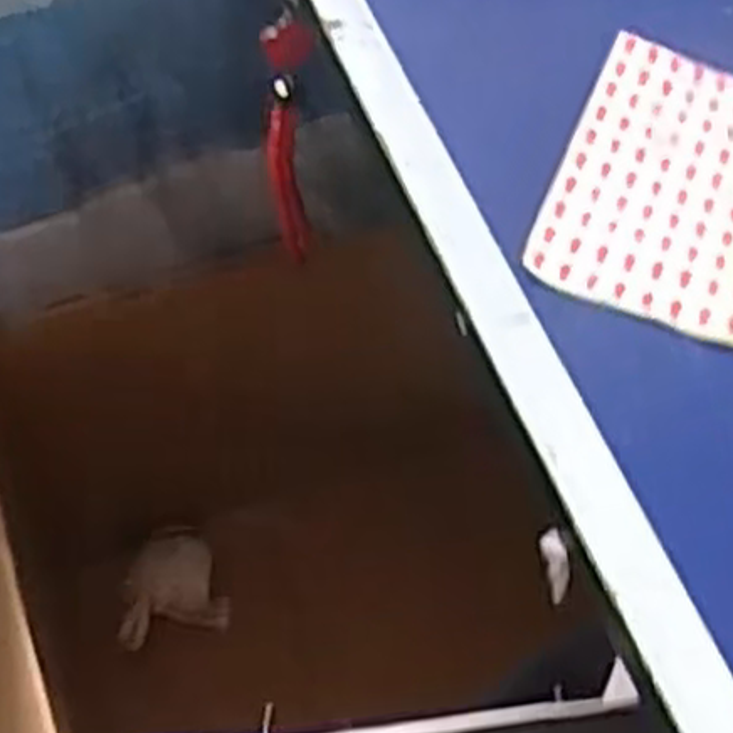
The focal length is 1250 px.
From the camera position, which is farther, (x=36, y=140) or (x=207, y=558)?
(x=207, y=558)

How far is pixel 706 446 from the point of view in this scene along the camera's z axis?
35.8 centimetres

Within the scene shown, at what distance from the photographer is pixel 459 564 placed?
0.87m

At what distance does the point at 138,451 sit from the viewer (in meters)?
0.84

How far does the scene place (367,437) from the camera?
838 mm

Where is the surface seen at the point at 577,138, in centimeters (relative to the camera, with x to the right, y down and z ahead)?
(7.3, -7.9, 42.6)

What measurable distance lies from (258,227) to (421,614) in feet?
1.10

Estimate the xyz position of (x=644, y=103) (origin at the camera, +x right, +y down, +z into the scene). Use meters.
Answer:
(0.100, -0.094, 0.439)

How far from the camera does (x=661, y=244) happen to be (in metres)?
0.40

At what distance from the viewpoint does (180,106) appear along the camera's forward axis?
616mm

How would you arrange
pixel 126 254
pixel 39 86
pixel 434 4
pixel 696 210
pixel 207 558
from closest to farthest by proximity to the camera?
pixel 696 210 → pixel 434 4 → pixel 39 86 → pixel 126 254 → pixel 207 558

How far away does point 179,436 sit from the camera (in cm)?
83.6

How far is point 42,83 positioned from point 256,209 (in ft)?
0.50

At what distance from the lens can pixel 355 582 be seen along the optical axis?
0.88 m

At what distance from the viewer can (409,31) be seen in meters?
0.48

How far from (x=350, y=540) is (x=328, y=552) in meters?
0.02

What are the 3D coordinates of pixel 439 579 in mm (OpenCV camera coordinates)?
(51, 146, 879)

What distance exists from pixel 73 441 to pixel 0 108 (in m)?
0.32

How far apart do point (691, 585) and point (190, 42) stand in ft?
1.20

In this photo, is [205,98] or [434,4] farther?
[205,98]

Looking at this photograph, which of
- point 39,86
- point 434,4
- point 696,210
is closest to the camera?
point 696,210

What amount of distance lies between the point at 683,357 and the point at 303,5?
20.6 centimetres

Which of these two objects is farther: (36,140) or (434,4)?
(36,140)
